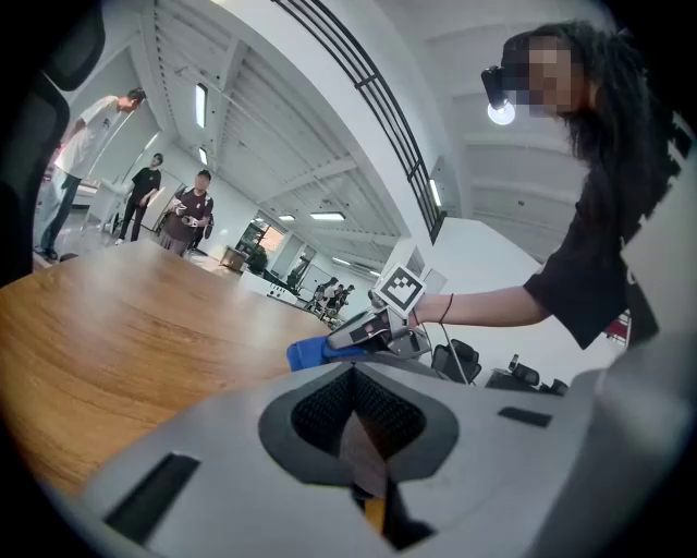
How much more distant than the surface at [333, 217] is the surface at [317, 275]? Something like 2.51 m.
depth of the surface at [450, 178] 3.83 m or so.
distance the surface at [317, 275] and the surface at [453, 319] It comes to 5.73 m.
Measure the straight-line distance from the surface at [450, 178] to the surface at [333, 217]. 3.60 m
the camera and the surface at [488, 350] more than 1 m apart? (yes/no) Yes.
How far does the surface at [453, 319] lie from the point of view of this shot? 0.27 m, roughly.
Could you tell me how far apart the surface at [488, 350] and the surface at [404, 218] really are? roughly 2.46 m
